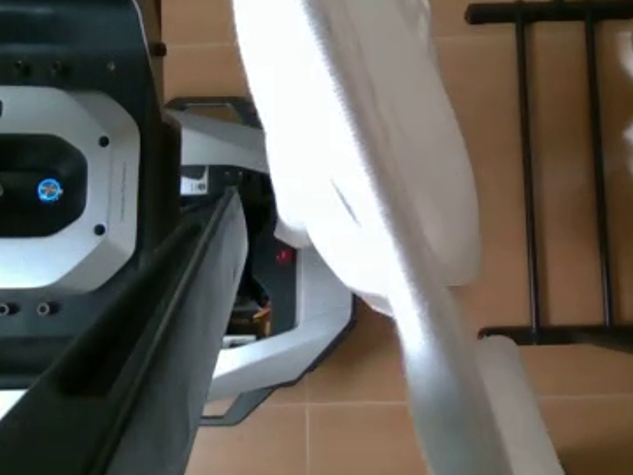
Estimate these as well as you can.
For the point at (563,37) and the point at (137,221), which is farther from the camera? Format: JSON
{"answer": "point at (563,37)"}
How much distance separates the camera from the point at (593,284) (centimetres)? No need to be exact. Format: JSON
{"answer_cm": 117}
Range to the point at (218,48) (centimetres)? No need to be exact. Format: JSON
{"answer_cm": 129}
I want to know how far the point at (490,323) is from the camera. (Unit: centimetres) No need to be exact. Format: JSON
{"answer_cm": 121}
